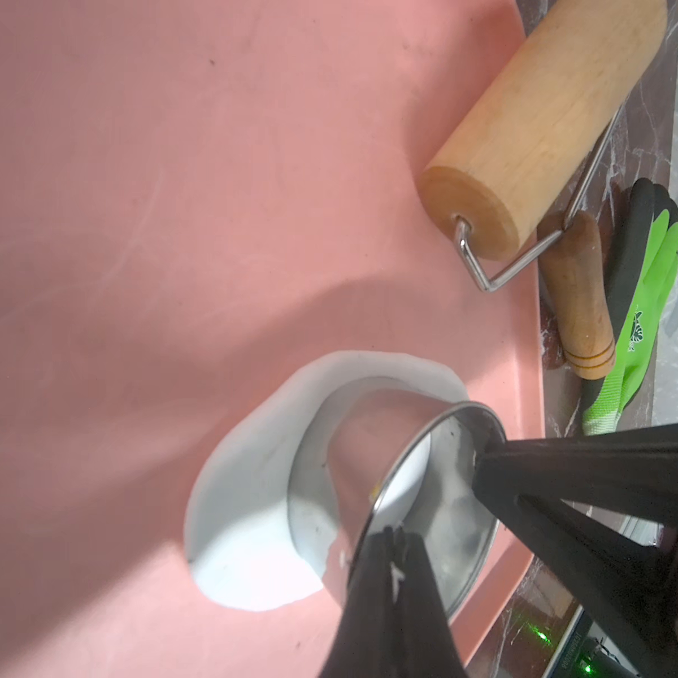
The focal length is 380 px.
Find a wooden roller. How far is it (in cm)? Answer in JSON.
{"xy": [495, 177], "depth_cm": 10.9}
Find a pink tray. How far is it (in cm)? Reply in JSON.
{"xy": [141, 217], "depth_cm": 8.1}
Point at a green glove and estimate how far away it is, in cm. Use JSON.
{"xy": [653, 208], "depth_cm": 28.6}
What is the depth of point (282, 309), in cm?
10.6
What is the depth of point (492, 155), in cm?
11.0
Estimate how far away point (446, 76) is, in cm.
13.9
